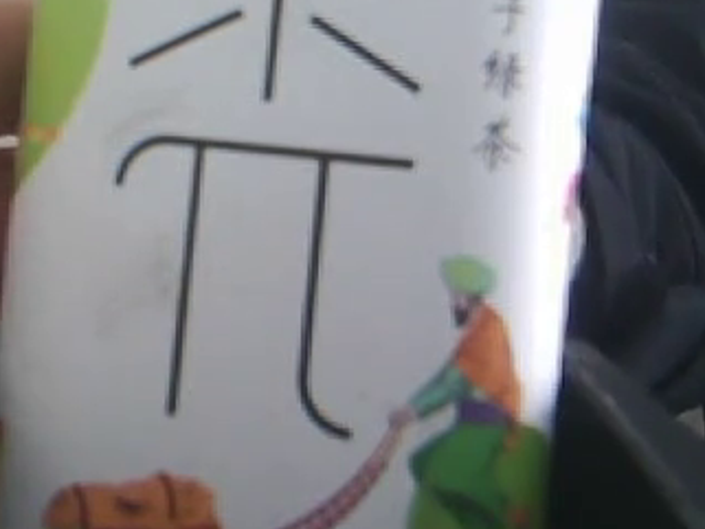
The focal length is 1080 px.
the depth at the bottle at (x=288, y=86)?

~9.5 cm

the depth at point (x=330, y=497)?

~9.8 cm

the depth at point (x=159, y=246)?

~9.6 cm

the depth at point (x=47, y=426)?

~10.0 cm

